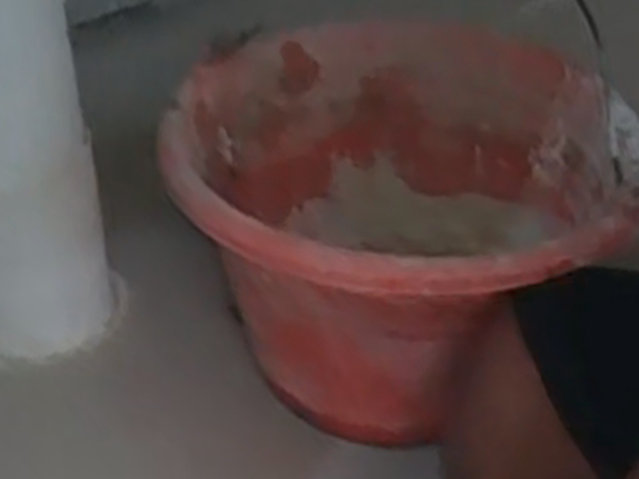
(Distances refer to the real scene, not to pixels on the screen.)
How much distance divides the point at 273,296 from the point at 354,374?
5.8 cm

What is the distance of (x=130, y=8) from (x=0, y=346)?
41.4 centimetres

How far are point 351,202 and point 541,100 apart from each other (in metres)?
0.13

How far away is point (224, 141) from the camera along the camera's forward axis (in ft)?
2.22

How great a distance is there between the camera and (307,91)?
0.71m

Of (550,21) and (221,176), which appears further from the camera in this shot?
(550,21)

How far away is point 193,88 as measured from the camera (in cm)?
65.5

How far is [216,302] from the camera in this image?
2.420 ft

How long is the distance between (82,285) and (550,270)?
29.8cm

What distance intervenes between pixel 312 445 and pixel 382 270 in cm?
16.8

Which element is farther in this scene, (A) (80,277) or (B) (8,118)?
(A) (80,277)

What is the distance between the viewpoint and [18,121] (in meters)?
0.64

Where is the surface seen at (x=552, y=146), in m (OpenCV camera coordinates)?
(0.133, -0.053, 0.685)

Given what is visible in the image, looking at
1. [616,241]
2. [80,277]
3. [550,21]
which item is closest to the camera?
[616,241]

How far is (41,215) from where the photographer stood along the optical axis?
67.4cm

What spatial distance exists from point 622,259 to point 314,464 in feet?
0.68

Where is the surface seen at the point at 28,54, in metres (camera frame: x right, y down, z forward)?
(-0.145, -0.093, 0.613)

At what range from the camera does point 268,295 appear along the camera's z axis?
24.42 inches

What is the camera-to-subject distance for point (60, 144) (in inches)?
25.89

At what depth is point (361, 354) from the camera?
597 mm

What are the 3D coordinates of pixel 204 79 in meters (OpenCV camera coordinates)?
(-0.062, -0.087, 0.659)

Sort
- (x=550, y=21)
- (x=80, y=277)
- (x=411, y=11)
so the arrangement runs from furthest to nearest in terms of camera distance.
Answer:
(x=411, y=11) → (x=550, y=21) → (x=80, y=277)

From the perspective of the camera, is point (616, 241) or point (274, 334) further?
point (274, 334)
